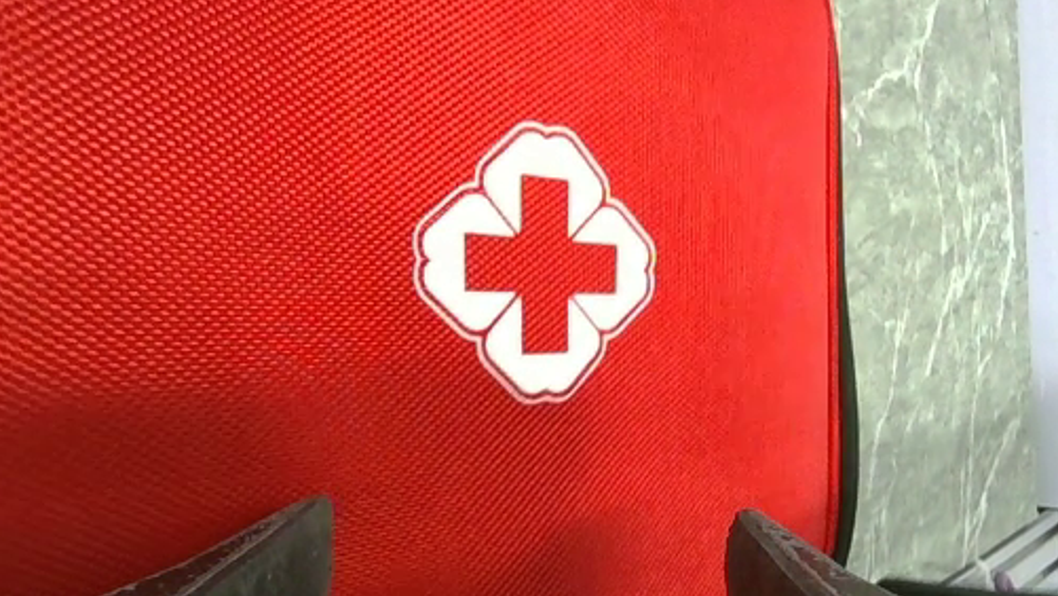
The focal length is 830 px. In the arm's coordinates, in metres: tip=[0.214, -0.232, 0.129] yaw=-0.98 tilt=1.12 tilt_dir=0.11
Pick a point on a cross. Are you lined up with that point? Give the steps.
Cross: pixel (539, 265)
Spot straight below the gripper: (434, 512)
Gap right in the picture: about 0.023 m
Gap up in the picture: about 0.054 m
Picture right, in the arm's axes = (cos(yaw), sin(yaw)) = (cos(-0.98), sin(-0.98)) = (0.557, -0.830)
Picture up, in the arm's axes = (-sin(yaw), cos(yaw)) = (0.830, 0.557)
Move = gap right * picture right + gap up * picture up = 0.023 * (0.557, -0.830) + 0.054 * (0.830, 0.557) = (0.058, 0.011) m
Target = tip + move = (0.214, -0.232) + (0.058, 0.011) = (0.272, -0.221) m
Length of the move = sqrt(0.058^2 + 0.011^2) = 0.059 m
Lined up (within 0.02 m)? 0.059 >= 0.02, so no
